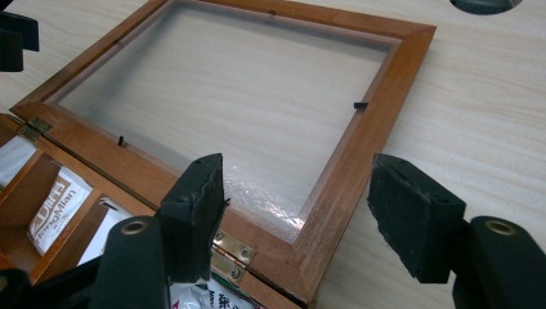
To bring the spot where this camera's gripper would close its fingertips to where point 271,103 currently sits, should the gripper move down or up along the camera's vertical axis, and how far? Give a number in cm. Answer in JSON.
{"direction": "up", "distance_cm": 4.6}

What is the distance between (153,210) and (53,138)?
103 mm

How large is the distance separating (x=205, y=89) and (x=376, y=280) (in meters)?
0.189

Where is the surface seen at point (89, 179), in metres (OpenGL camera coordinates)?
(-0.107, -0.015, -0.163)

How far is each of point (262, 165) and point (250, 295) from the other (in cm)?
9.5

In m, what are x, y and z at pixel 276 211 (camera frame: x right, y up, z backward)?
(0.002, -0.037, -0.182)

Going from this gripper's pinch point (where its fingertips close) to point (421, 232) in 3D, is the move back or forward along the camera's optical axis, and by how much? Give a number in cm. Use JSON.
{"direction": "back", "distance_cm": 4.1}

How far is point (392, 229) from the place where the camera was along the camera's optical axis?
8.5 centimetres

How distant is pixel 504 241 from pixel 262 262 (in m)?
0.089

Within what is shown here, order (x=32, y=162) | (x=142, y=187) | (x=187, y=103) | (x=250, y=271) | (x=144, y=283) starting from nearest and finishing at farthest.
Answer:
(x=144, y=283) → (x=250, y=271) → (x=142, y=187) → (x=32, y=162) → (x=187, y=103)

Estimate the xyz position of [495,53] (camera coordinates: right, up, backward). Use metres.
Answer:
(0.152, 0.069, -0.190)

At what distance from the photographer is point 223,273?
124mm

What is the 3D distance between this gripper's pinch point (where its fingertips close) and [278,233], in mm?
36

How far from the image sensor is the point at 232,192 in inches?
7.64

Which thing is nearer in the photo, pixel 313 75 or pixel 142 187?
pixel 142 187

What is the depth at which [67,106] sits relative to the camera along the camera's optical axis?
271 millimetres

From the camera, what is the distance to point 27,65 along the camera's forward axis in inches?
12.48

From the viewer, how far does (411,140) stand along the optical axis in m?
0.180

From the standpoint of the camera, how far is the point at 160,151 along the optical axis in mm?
223

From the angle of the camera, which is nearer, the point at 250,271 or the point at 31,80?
the point at 250,271

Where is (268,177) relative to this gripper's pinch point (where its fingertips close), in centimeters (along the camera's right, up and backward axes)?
(-1.2, -0.9, -8.0)

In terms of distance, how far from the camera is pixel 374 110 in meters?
0.160

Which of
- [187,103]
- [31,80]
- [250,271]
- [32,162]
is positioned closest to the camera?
[250,271]

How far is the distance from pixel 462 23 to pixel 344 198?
173 millimetres

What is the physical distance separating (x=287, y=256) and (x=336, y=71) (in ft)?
0.485

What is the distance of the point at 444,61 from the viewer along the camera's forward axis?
0.644ft
